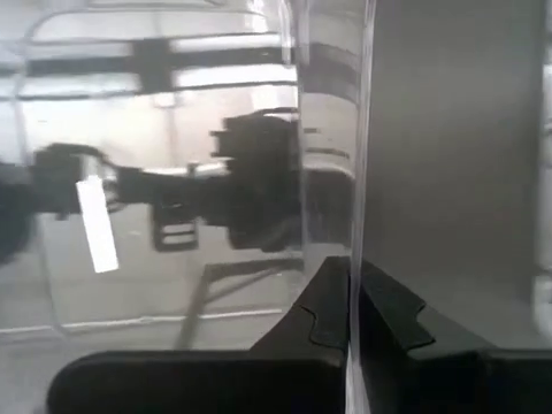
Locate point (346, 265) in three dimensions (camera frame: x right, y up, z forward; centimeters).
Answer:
(1.9, -1.5, 9.7)

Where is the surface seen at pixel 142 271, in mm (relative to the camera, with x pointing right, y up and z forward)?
(-56, -28, 164)

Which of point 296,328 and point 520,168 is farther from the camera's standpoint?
point 520,168

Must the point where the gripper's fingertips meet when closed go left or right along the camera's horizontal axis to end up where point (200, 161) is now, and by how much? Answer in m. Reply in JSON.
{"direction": "left", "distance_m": 0.051}

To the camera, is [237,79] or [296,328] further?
[237,79]

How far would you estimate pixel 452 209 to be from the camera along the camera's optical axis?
0.171 metres

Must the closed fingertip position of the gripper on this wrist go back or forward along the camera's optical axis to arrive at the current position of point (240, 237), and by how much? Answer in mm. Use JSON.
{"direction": "forward", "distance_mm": 55}

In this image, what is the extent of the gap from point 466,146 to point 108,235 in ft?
0.533

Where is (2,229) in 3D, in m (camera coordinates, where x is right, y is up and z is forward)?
(-0.109, -0.009, 0.159)

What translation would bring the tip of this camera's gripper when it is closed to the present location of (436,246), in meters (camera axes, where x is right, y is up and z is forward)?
(0.057, 0.001, 0.066)

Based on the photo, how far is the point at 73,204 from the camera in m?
0.158

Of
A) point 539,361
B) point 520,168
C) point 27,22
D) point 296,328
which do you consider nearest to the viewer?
point 539,361

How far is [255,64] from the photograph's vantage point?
0.500ft

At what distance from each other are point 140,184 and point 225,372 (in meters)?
0.136

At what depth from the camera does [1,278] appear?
0.533 ft

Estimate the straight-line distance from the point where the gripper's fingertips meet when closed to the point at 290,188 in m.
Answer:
0.062

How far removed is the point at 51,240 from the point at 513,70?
0.214 m

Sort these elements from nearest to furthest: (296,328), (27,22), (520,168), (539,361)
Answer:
(539,361) < (296,328) < (27,22) < (520,168)

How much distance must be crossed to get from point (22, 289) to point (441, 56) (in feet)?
0.668

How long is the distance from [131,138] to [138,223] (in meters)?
0.035

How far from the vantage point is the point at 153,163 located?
157 mm

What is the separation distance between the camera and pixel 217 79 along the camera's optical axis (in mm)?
153

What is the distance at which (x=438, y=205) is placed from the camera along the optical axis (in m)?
0.170

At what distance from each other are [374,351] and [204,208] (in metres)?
0.106

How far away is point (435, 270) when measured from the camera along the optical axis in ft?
0.577

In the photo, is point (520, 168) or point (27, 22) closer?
point (27, 22)

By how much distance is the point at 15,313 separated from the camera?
16.5 centimetres
